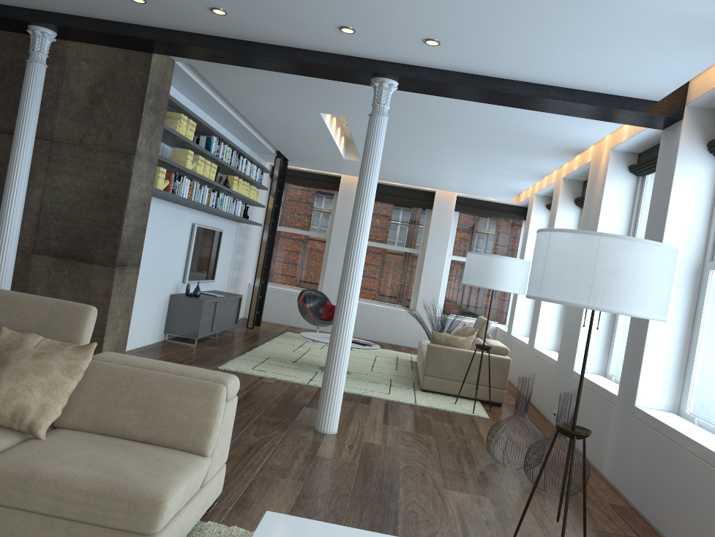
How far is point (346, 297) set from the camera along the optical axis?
17.2 feet

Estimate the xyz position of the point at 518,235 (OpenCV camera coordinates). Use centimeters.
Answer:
(310, -63, 1249)

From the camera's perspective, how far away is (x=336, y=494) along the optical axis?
3.90 metres

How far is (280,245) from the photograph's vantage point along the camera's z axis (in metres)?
12.8

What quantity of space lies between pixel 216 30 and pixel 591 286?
3.54m

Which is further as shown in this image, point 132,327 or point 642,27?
point 132,327

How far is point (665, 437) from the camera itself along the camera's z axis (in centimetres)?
433

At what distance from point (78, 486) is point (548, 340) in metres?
7.23

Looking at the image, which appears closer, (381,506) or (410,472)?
(381,506)

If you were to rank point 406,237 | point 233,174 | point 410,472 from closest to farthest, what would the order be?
point 410,472, point 233,174, point 406,237

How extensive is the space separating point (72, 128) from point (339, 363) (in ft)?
10.3

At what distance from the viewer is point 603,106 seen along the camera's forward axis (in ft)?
16.3

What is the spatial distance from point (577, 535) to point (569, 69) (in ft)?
10.1

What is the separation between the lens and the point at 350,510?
12.1 feet

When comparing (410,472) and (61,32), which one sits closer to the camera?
(410,472)

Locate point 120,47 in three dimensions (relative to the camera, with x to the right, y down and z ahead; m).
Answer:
(-2.07, -1.92, 5.64)

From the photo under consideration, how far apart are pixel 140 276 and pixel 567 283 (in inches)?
212

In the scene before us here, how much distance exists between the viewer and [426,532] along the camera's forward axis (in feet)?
11.7

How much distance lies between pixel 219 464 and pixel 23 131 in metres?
3.69

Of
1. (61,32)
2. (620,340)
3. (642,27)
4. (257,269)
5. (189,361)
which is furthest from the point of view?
(257,269)

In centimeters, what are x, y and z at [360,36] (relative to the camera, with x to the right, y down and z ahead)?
(2, -166, 465)

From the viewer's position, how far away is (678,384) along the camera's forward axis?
4.93 metres

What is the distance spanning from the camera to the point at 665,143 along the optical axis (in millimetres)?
5212
